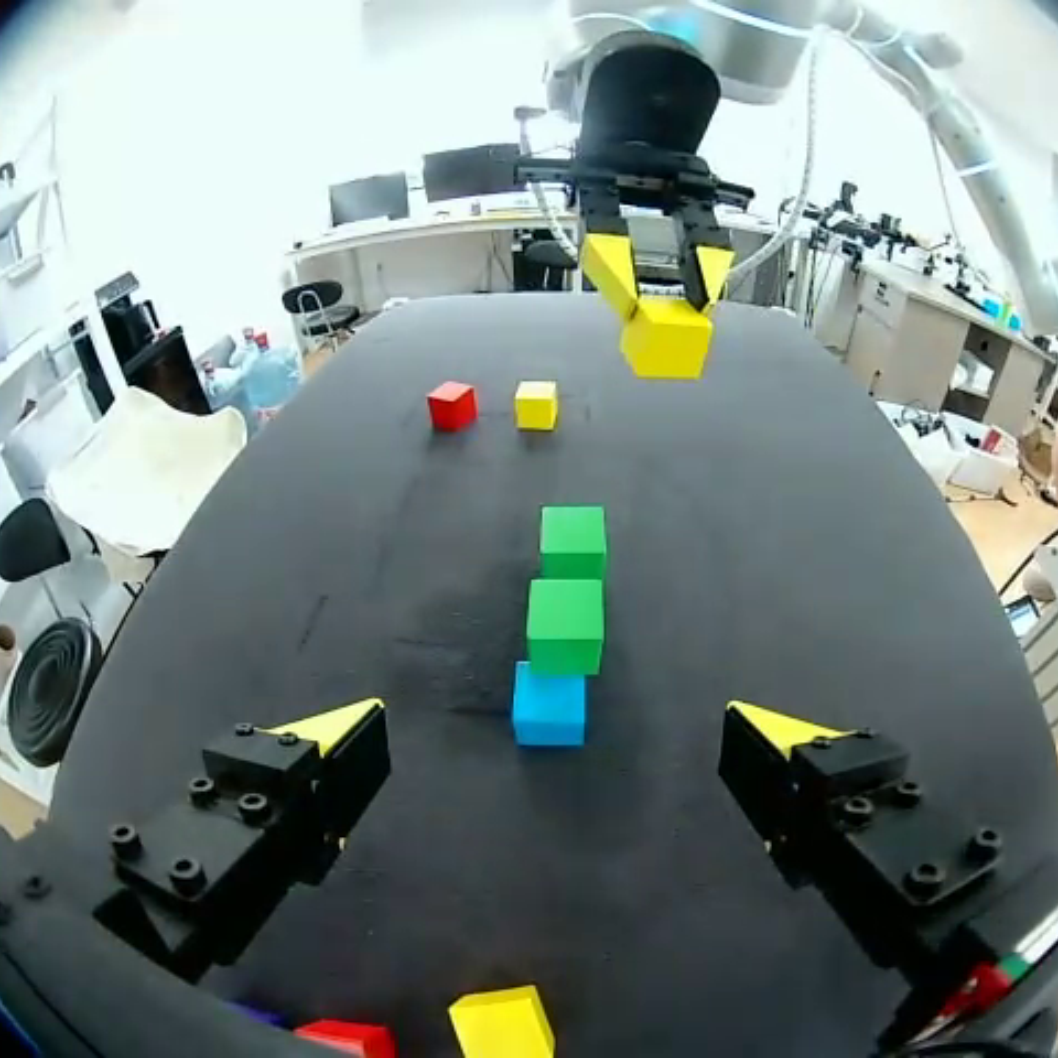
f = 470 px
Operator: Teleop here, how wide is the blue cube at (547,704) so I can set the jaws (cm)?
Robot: My estimate is 3.0 cm.
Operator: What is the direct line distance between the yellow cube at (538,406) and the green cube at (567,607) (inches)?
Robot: Close to 9.0 in.
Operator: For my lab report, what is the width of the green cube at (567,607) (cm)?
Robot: Just about 3.0 cm.
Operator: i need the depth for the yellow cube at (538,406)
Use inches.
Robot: Depth: 14.7 in.
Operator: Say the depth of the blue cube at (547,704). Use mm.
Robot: Depth: 188 mm.
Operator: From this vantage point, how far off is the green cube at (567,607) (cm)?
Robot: I'd estimate 19.1 cm.
